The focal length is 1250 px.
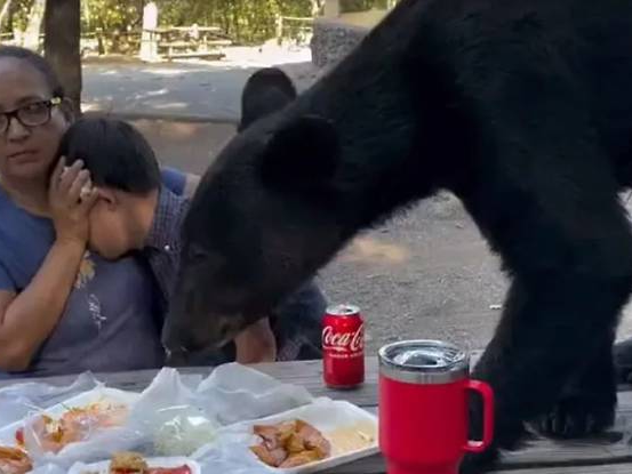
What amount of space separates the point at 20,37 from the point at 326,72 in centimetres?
1518

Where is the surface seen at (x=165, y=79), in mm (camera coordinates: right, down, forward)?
(-1612, -1686, 13422)

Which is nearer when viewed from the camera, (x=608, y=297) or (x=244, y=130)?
(x=608, y=297)

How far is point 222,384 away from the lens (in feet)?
7.64

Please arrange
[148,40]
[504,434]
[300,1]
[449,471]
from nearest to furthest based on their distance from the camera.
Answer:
[449,471]
[504,434]
[148,40]
[300,1]

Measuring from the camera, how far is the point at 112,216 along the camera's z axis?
8.99ft

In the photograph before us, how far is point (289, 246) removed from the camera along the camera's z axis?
248cm

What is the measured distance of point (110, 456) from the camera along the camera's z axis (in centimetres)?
206

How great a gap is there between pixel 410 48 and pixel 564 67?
12.0 inches

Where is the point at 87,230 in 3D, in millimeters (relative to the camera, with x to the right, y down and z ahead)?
(-496, -15, 2728)

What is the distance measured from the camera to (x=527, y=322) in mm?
2165

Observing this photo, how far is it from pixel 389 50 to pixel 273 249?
45 cm

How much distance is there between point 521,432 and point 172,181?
4.02 feet

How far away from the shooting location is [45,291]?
2648 mm

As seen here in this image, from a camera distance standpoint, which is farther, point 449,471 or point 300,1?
point 300,1

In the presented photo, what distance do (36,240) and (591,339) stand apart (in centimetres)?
128

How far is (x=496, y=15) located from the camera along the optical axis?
2.25m

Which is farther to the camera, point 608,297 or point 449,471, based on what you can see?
point 608,297

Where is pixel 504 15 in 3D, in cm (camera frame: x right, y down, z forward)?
(34, -40, 225)

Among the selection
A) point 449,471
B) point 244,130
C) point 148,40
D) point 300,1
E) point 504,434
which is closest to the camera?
point 449,471

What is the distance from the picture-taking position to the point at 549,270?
6.95 feet

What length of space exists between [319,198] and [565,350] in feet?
1.90

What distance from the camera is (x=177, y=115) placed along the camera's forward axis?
10.4 metres
